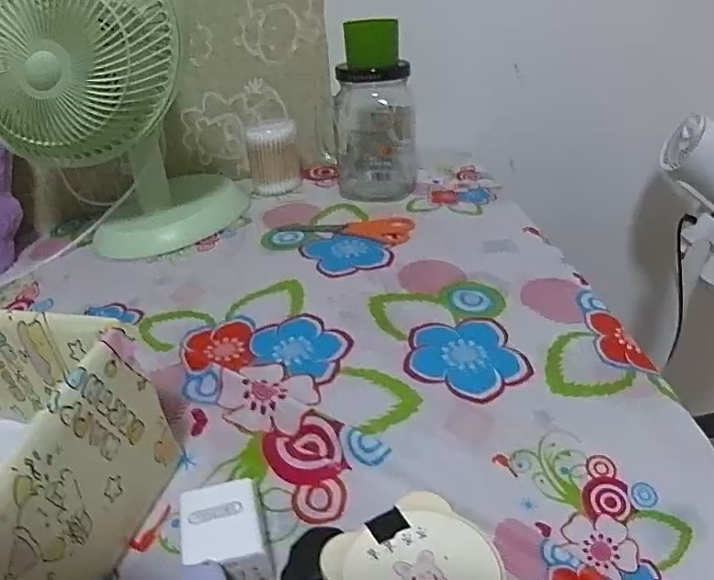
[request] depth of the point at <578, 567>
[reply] It's 21.7cm away.
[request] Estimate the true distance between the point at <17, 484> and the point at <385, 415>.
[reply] About 20.1cm.
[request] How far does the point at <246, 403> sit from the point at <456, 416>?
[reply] Estimated: 12.5cm.
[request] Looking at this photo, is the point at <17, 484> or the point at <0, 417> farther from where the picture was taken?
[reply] I'd go with the point at <0, 417>.
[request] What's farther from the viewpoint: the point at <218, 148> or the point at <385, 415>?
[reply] The point at <218, 148> is further away.
